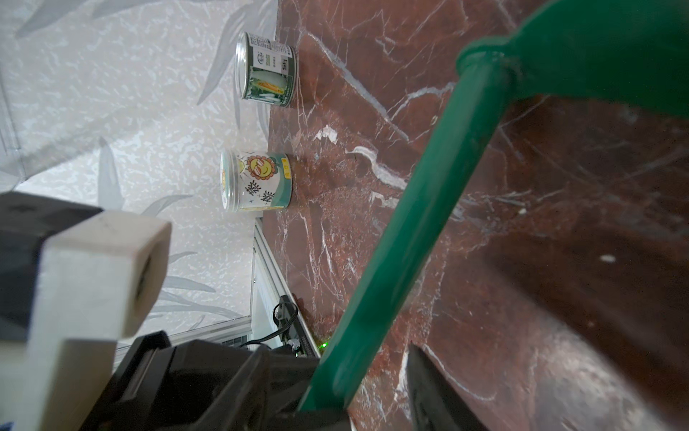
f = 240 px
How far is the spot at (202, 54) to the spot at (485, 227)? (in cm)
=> 46.2 centimeters
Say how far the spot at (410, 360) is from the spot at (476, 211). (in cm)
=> 7.9 centimeters
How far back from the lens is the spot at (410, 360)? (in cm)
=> 9.0 centimeters
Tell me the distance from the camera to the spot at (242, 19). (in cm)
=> 39.0 centimeters
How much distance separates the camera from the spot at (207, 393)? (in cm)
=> 11.7 centimeters
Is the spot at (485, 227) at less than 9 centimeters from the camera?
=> no
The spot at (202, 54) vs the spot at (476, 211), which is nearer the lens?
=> the spot at (476, 211)
